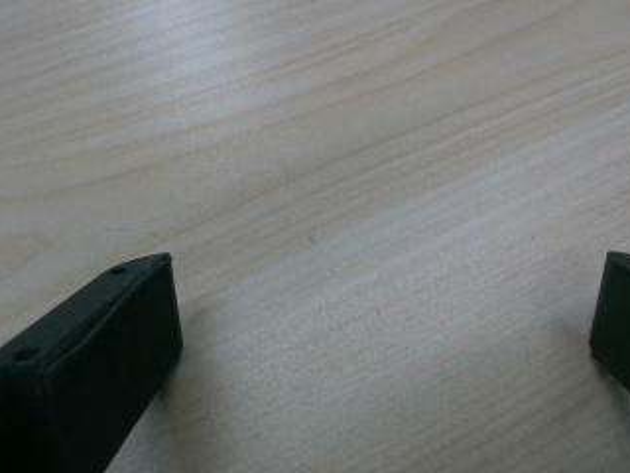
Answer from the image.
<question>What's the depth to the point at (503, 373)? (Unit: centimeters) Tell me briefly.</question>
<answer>The point at (503, 373) sits 10.4 centimeters from the camera.</answer>
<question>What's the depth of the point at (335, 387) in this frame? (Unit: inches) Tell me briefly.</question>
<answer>The point at (335, 387) sits 4.2 inches from the camera.</answer>
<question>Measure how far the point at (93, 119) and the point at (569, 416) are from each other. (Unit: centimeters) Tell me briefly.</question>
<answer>Between the point at (93, 119) and the point at (569, 416), the distance is 16.7 centimeters.</answer>
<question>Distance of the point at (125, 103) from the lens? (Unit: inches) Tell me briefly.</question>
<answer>In this image, the depth of the point at (125, 103) is roughly 5.9 inches.</answer>
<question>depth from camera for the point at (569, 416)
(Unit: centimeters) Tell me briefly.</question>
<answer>The point at (569, 416) is at a depth of 9.8 centimeters.</answer>
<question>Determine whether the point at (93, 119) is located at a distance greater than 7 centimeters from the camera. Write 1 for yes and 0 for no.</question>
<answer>1</answer>
